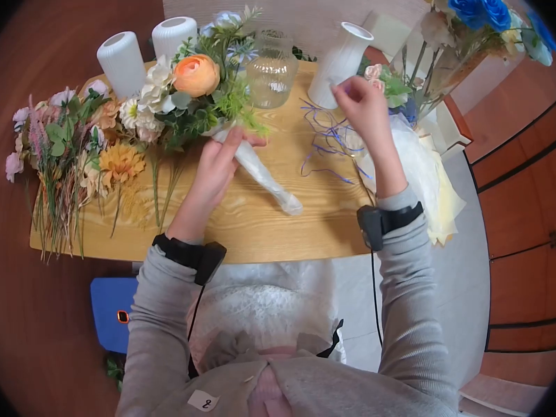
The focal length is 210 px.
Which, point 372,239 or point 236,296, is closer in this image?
point 372,239

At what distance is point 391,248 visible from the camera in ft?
0.950

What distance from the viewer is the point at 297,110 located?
0.488 m

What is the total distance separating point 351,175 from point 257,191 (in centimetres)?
21.1

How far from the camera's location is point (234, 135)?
26.9cm

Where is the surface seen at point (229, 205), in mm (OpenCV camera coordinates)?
(-88, -6, 379)

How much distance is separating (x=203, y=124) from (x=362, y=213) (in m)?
0.244

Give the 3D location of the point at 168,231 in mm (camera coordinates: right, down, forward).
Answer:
(-162, 34, 285)

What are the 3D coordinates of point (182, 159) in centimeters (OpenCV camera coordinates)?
(-18.7, -9.7, 37.9)

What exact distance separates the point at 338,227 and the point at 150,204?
1.218 feet

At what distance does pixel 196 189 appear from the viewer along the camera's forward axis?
280mm

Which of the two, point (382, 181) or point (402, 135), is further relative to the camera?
point (402, 135)

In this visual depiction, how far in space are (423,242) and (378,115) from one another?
19.5 cm

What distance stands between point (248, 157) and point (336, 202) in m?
0.214

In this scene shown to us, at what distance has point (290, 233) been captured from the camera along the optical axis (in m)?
0.389

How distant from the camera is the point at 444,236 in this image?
1.504 feet

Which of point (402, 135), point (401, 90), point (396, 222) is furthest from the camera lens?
point (402, 135)

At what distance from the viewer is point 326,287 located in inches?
20.68

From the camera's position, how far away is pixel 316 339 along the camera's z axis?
1.351 feet

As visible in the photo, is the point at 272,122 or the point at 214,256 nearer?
the point at 214,256

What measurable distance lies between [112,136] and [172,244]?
11.80 inches

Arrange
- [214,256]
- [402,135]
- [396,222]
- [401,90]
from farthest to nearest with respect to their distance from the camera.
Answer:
[402,135] > [401,90] > [214,256] > [396,222]

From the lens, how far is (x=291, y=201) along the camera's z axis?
0.356m
